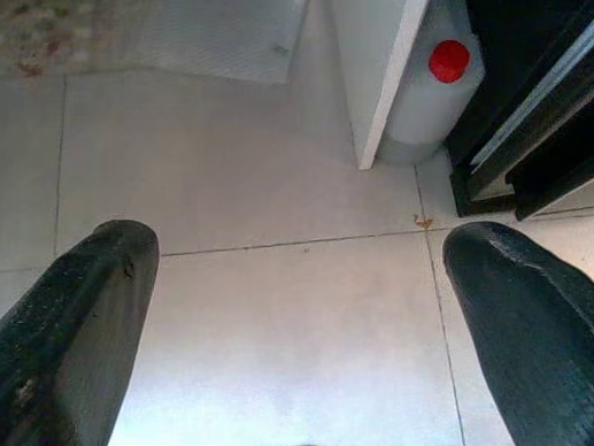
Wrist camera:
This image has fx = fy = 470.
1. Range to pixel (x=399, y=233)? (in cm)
69.8 cm
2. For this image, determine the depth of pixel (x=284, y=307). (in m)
0.672 m
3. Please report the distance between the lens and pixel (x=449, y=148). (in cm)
70.5 cm
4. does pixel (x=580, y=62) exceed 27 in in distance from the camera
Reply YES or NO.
NO
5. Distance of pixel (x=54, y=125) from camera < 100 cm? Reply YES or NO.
YES
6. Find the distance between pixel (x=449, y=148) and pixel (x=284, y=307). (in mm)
340 mm
